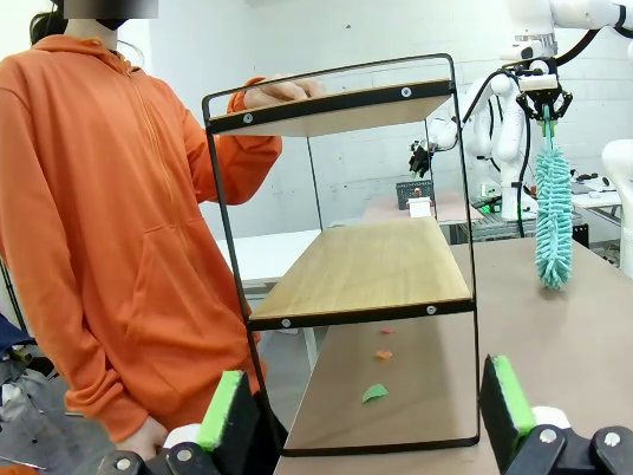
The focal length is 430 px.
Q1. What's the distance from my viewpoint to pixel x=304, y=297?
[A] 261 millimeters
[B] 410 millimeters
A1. [B] 410 millimeters

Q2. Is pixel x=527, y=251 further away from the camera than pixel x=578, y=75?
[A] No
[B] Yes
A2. [A] No

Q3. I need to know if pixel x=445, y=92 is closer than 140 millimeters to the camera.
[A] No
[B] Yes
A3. [A] No

